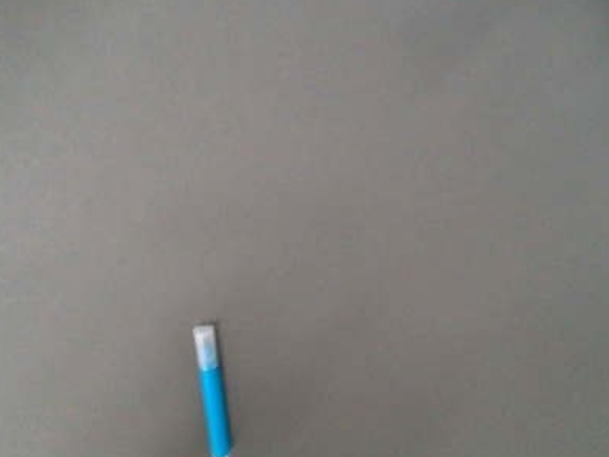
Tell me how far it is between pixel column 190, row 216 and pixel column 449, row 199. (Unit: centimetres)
18.8 cm

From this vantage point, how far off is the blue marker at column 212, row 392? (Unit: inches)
18.6 in

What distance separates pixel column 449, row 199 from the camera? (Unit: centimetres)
44.6 cm

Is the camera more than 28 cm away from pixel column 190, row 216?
Yes

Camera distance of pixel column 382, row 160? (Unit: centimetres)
42.9 cm

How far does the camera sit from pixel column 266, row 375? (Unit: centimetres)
48.2 cm

